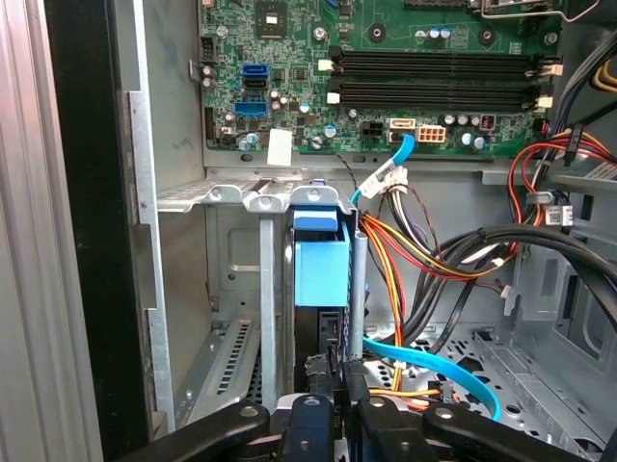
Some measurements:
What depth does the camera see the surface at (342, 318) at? 6.4 in
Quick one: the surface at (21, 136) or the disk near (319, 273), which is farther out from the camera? the surface at (21, 136)
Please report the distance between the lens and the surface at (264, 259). 6.1 in
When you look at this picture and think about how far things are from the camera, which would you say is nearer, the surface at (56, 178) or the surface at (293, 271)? the surface at (293, 271)
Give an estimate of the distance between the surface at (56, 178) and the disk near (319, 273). 10.3 in
